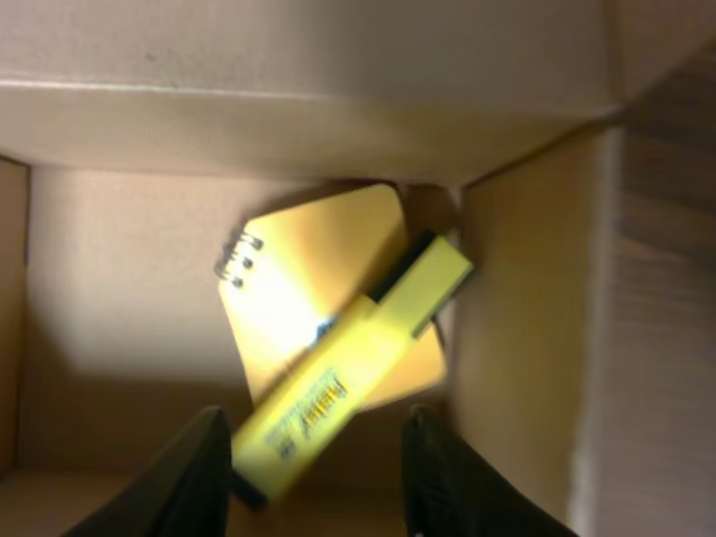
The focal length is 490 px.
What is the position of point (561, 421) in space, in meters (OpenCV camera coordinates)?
(0.048, 0.036, 0.118)

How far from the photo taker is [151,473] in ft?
0.215

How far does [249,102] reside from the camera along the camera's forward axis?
0.108m

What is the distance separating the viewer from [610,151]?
0.361 feet

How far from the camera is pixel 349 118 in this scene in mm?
116

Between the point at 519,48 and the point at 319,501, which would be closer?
the point at 519,48

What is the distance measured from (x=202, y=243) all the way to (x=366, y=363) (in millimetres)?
86

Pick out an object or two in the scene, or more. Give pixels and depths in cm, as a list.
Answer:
- yellow highlighter [348, 372]: 16.8 cm
- yellow spiral notepad [305, 269]: 18.1 cm

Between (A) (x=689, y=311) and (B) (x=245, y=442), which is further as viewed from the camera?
(A) (x=689, y=311)

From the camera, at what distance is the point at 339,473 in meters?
0.204

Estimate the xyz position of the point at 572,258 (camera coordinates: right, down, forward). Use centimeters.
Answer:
(5.0, -0.2, 11.8)

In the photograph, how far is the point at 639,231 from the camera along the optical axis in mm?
214

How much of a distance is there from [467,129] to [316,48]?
0.042 meters

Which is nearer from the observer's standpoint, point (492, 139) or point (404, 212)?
point (492, 139)

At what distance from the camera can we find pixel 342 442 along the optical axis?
204 mm

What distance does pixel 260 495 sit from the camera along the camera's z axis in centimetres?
16.0

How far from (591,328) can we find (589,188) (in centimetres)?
3.1

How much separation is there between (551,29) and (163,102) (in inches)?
3.48
